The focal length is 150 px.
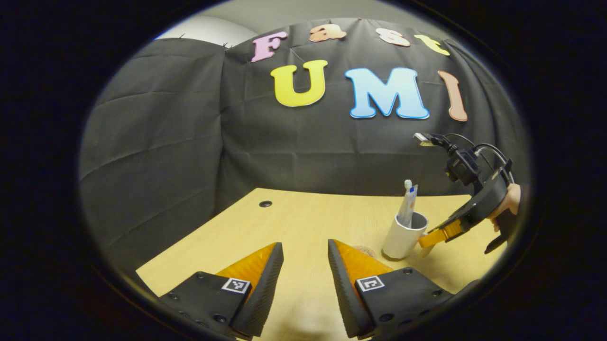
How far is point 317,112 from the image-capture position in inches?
30.60

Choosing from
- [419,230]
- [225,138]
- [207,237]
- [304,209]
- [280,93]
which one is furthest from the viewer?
[225,138]

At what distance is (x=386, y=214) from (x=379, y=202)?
112 millimetres

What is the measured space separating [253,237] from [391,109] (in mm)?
915

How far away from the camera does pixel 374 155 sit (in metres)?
0.72

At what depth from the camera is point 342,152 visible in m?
0.78

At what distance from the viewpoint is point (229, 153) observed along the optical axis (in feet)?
3.46

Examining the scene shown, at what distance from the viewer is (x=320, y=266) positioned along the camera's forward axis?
0.32m

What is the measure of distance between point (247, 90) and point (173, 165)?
0.77m

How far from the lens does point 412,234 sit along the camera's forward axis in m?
0.26

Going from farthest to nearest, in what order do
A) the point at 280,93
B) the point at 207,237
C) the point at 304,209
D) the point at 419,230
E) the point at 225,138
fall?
the point at 225,138 > the point at 280,93 > the point at 304,209 > the point at 207,237 > the point at 419,230

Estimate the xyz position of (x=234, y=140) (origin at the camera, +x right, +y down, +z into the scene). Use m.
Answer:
(-0.511, -0.292, 1.010)

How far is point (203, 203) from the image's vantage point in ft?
2.88

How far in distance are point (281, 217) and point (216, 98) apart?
1.07 m

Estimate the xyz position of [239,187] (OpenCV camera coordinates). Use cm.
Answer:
(-49.7, 10.9, 108.2)

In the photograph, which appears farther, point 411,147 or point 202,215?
point 202,215

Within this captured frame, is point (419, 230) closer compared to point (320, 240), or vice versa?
point (419, 230)

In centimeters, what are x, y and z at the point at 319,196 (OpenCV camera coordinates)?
(7.9, 12.3, 75.2)

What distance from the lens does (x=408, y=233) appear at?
0.26 m

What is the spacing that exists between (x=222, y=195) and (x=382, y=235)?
3.670ft

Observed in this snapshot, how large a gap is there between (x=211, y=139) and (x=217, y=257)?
0.91 metres

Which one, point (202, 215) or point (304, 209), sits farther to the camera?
point (202, 215)

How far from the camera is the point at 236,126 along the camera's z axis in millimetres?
981
